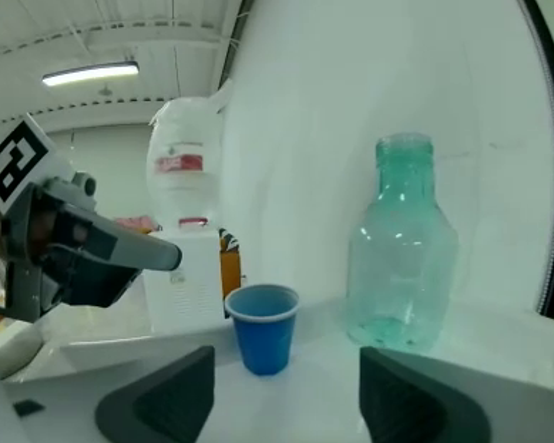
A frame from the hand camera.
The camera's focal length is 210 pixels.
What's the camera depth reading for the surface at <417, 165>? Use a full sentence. Relative to the camera, the surface at <417, 165> sits at a depth of 19.7 centimetres.
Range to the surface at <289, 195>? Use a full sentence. The camera is separated from the surface at <289, 195> by 80.6 centimetres.
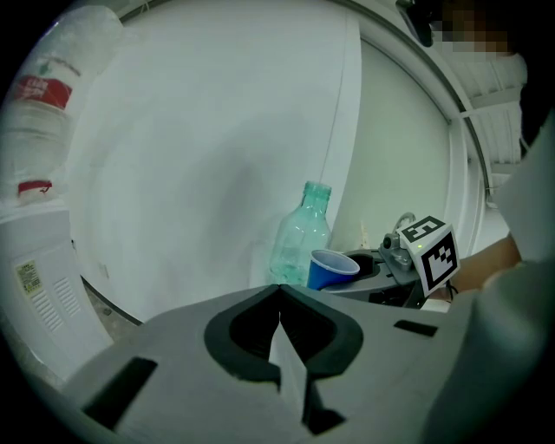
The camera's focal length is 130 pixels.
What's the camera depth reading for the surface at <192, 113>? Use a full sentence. Relative to the camera, the surface at <192, 113> sits at a depth of 31.6 centimetres.
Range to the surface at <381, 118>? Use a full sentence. The camera is separated from the surface at <381, 118> by 52.3 centimetres.
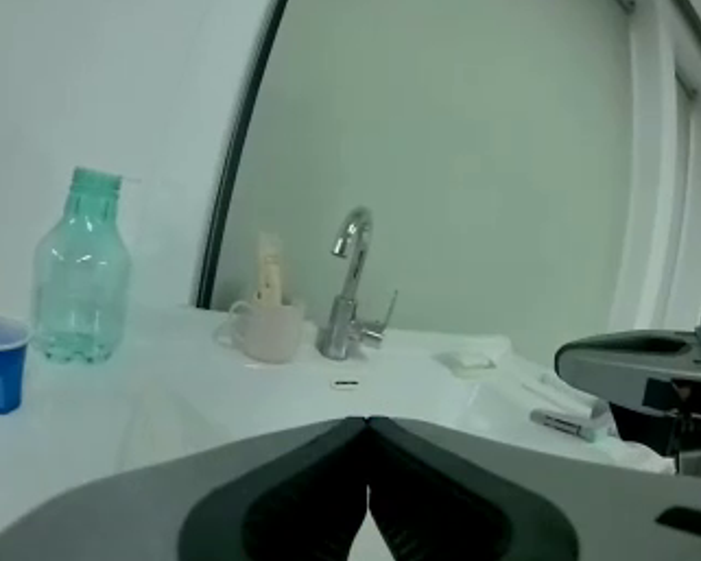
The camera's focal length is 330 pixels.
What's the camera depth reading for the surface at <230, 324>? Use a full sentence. Relative to the camera, the surface at <230, 324> sits at a depth of 53.6 centimetres.
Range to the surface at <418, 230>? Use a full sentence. The camera is separated from the surface at <418, 230> by 82.2 centimetres.
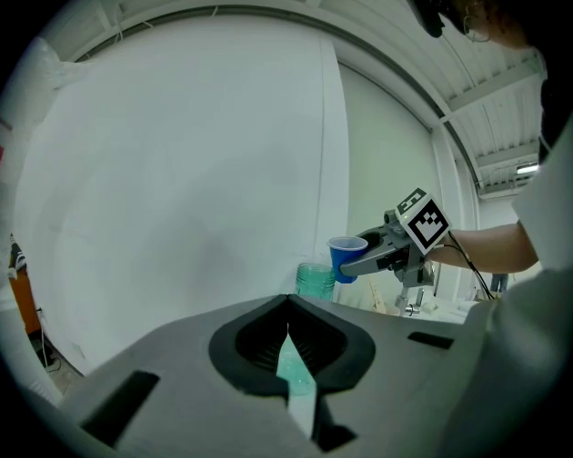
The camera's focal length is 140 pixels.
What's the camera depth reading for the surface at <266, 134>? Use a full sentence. Relative to the camera, the surface at <266, 134> sits at a depth of 31.6 centimetres.
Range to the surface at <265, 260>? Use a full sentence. The camera is separated from the surface at <265, 260> by 30.4 centimetres.
